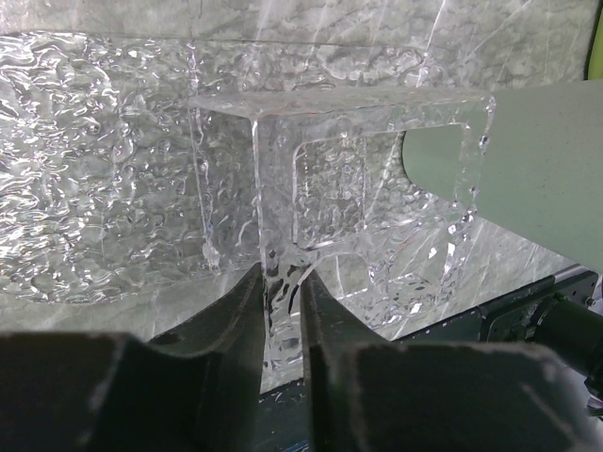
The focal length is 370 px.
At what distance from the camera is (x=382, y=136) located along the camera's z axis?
0.228 meters

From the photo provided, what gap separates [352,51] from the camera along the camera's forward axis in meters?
0.202

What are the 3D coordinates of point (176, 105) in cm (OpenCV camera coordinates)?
(-5.7, -5.6, 16.9)

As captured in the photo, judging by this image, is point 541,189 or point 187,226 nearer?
point 541,189

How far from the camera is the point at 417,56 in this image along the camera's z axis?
0.733 ft

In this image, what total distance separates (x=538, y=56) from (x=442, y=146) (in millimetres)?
150

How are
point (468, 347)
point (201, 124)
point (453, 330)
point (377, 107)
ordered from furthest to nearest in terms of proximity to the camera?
1. point (453, 330)
2. point (201, 124)
3. point (377, 107)
4. point (468, 347)

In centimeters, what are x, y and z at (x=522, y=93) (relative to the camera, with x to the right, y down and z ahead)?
(10.7, -6.5, 17.7)

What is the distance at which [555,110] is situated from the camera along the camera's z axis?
0.503ft

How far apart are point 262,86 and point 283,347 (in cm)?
12.6

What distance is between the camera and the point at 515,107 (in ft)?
0.561

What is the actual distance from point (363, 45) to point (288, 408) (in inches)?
9.71

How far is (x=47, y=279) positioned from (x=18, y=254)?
0.016 metres

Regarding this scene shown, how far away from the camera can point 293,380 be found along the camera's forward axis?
264 millimetres

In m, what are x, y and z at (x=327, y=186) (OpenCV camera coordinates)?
(0.016, -0.025, 0.220)

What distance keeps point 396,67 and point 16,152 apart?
0.197 metres

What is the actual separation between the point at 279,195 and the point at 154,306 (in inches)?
4.85

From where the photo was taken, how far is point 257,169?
0.104 meters

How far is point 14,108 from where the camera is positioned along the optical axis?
0.142m

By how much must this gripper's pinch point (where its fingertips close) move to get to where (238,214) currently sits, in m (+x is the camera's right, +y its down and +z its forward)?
(-0.027, -0.025, 0.051)

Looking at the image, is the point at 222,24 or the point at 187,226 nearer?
the point at 222,24

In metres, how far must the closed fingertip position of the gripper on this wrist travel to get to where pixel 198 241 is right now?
0.067

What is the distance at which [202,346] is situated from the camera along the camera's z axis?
71 millimetres

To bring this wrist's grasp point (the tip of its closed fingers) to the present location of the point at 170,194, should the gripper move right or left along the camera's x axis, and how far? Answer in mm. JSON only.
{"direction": "left", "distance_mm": 58}

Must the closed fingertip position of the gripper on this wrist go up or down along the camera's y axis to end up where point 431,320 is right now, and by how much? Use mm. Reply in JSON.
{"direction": "down", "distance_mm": 63}

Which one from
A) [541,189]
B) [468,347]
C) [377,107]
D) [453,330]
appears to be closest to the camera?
[468,347]

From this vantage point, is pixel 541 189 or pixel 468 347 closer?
pixel 468 347
